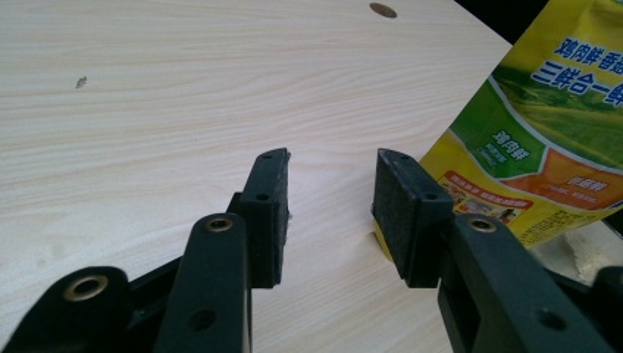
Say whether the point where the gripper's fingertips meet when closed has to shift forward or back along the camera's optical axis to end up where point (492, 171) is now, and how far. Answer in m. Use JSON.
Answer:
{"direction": "forward", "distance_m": 0.067}

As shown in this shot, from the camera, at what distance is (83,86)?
25.4 cm

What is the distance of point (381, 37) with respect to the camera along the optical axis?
1.516ft

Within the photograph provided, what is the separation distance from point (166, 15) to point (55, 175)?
0.22 m

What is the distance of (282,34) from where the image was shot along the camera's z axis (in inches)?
15.28

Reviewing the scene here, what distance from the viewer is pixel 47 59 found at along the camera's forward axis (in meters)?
0.26

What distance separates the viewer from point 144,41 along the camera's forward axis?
30.7 cm

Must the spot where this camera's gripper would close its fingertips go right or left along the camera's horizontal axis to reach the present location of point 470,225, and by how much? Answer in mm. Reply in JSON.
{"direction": "right", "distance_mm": 26}

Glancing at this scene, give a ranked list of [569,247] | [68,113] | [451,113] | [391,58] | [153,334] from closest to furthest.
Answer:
[153,334] < [68,113] < [569,247] < [451,113] < [391,58]

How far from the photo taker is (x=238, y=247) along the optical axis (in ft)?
0.21

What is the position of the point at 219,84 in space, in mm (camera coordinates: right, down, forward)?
(-86, -87, 300)

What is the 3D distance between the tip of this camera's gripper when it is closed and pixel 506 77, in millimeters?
113

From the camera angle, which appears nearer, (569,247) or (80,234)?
(80,234)

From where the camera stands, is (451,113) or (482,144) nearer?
(482,144)

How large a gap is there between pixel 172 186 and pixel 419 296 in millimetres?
190

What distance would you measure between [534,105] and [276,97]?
0.22 m

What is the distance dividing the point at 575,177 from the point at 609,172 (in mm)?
14

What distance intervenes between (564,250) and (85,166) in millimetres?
393

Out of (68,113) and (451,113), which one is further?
(451,113)

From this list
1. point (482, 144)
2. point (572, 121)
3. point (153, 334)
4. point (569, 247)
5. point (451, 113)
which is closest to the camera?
point (153, 334)

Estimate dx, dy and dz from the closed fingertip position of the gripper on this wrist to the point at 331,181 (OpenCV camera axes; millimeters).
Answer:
(7, 2, 154)

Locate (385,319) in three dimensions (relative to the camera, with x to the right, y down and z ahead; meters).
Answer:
(0.048, 0.093, 0.207)

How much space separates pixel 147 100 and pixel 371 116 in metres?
0.21

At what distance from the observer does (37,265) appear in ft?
0.56

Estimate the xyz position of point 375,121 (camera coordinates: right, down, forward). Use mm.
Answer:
(67, -58, 334)

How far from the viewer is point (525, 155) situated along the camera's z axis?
166 millimetres

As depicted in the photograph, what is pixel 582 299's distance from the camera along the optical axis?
64 millimetres
